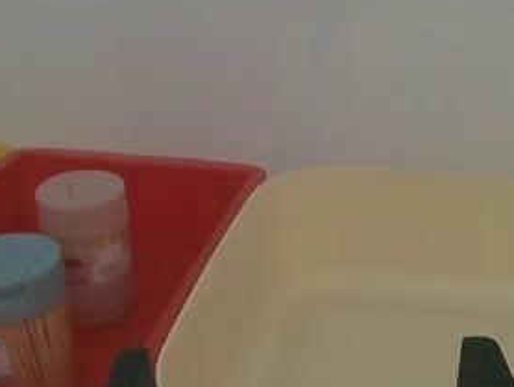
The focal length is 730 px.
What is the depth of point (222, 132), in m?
0.555
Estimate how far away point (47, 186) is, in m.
0.413
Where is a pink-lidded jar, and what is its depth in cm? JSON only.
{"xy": [84, 200], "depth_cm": 39.9}
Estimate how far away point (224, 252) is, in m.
0.361
